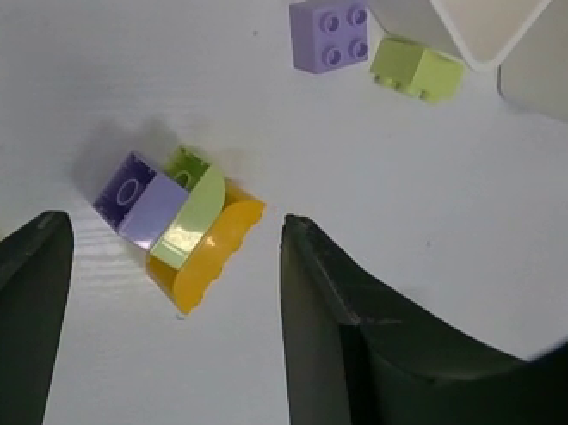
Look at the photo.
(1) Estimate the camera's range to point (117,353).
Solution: about 337 mm
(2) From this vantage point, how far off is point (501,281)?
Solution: about 500 mm
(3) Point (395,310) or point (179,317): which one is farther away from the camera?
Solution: point (179,317)
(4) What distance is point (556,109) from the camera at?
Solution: about 390 mm
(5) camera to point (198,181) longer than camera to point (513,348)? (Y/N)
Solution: N
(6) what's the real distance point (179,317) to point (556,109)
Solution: about 235 mm
